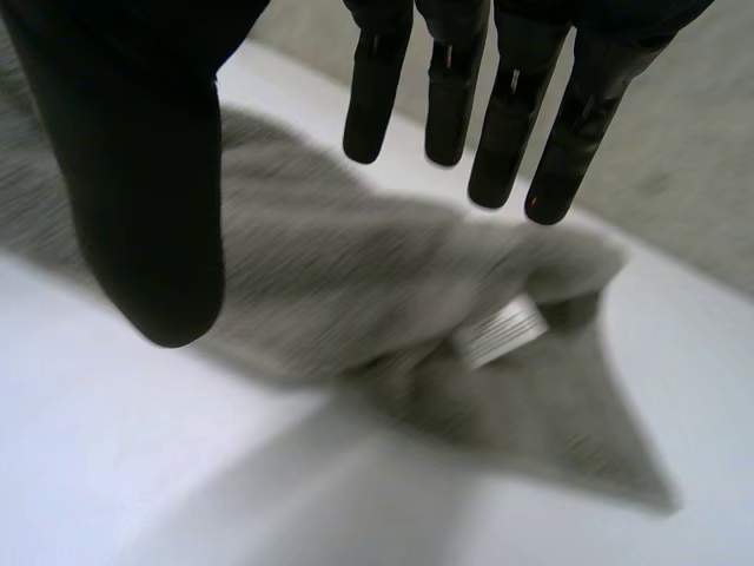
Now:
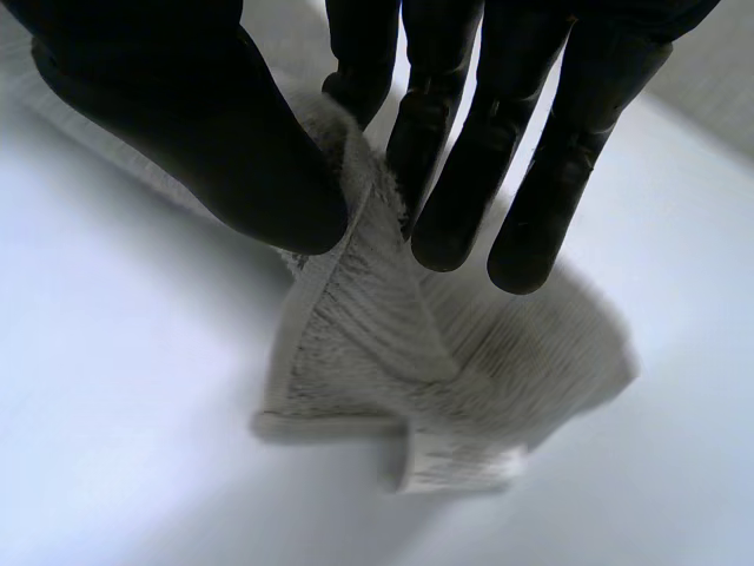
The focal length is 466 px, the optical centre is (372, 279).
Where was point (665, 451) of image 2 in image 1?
[638, 527]
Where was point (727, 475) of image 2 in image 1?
[698, 540]
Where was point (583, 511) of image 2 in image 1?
out of view
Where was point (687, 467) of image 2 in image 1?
[662, 541]
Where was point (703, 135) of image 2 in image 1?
[581, 211]
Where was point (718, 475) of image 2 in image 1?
[690, 542]
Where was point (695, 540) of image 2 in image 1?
out of view
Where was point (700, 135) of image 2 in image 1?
[579, 211]
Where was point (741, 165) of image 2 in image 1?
[618, 235]
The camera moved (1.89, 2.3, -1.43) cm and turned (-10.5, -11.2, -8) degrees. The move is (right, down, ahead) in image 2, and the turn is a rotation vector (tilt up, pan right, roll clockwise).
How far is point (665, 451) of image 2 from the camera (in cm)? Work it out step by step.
Same point in image 1: (638, 527)
Lens distortion: small
Without the rotation = (638, 527) rotated by (10.5, 11.2, 8) degrees = (708, 491)
Parallax in x = 708 - 665 = 43 px
Pixels from centre = 708 - 372 = 336 px
Depth = (focal length * move right - pixels from centre * move ahead) / parallax = (466 * 1.89 - 336 * (-1.43)) / 43 = (880.74 - (-480.48)) / 43 = 1361.22 / 43 = 31.7 cm
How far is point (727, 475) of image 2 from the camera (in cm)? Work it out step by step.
Same point in image 1: (698, 540)
Lens distortion: small
Without the rotation = (698, 540) rotated by (10.5, 11.2, 8) degrees = (774, 519)
Parallax in x = 774 - 727 = 47 px
Pixels from centre = 774 - 372 = 402 px
Depth = (focal length * move right - pixels from centre * move ahead) / parallax = (466 * 1.89 - 402 * (-1.43)) / 47 = (880.74 - (-574.86)) / 47 = 1455.6 / 47 = 31.0 cm
